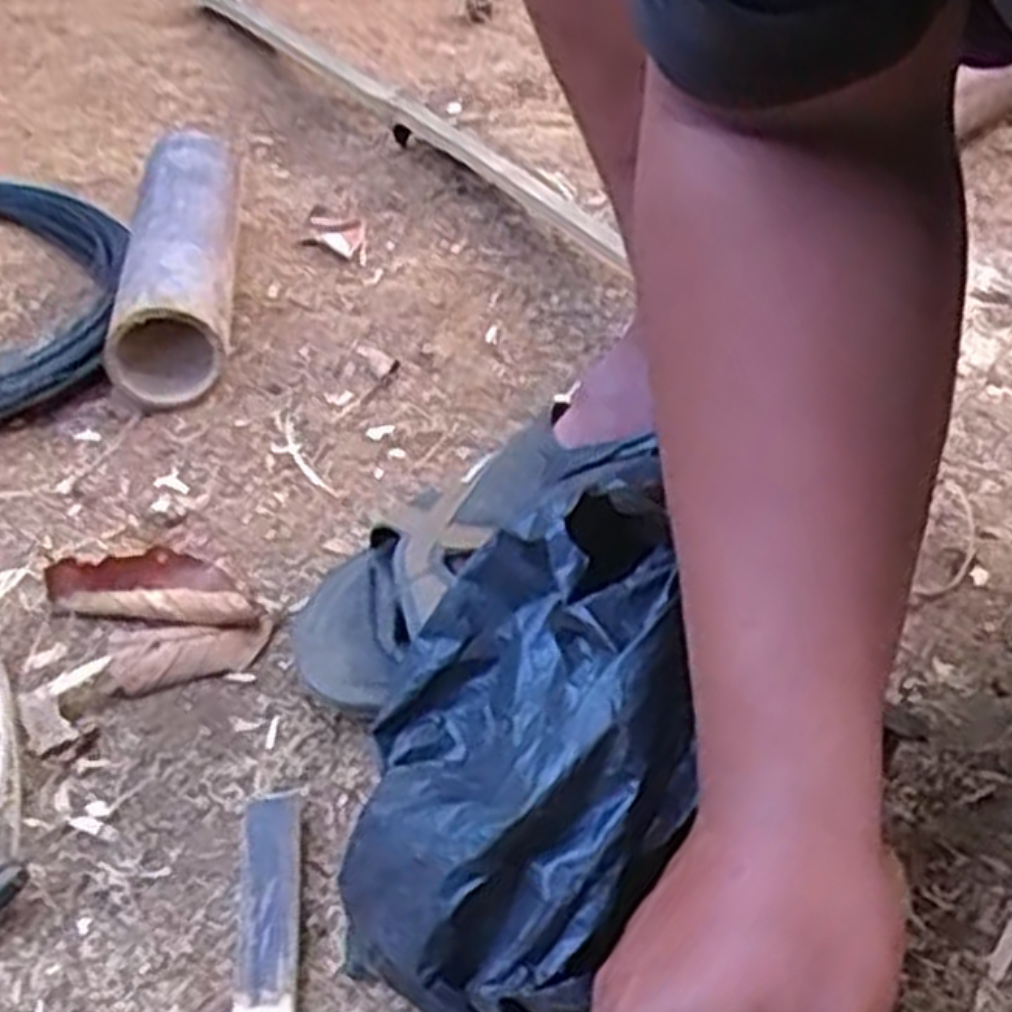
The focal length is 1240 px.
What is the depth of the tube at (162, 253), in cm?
80.0
